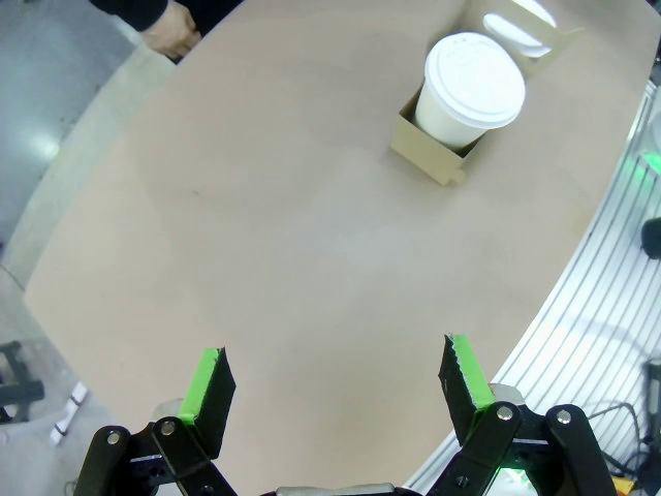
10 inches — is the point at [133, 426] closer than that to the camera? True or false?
False
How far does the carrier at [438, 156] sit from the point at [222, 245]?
About 10.8 inches
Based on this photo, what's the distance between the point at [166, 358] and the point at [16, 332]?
About 71.4 inches
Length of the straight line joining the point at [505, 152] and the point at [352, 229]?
About 8.9 inches
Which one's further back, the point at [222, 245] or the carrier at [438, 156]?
The point at [222, 245]
